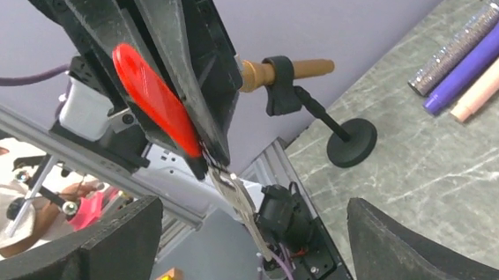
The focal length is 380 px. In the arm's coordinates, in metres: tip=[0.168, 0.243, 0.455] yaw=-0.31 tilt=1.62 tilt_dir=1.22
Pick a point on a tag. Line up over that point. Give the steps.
Tag: pixel (152, 95)
Where the gripper would land: (253, 202)
Offset right in the picture ≈ 0.009 m (measured parallel to the ground, though from here the point appears left of the landing spot)
Offset up in the picture ≈ 0.005 m
Picture right, in the arm's axes = (cos(yaw), sin(yaw)) = (cos(-0.31), sin(-0.31)) = (0.952, -0.305)
Picture up, in the arm's axes = (-sin(yaw), cos(yaw)) = (0.305, 0.952)
Move = offset right × picture right + offset up × picture up = 0.009 × (0.952, -0.305) + 0.005 × (0.305, 0.952) = (0.010, 0.002) m
Goal = tip + move = (0.168, 0.243) + (0.010, 0.002) = (0.178, 0.245) m
Distance to move = √(0.010² + 0.002²) = 0.010 m
Lined up before the move (within 0.02 m)? 0.010 < 0.02, so yes
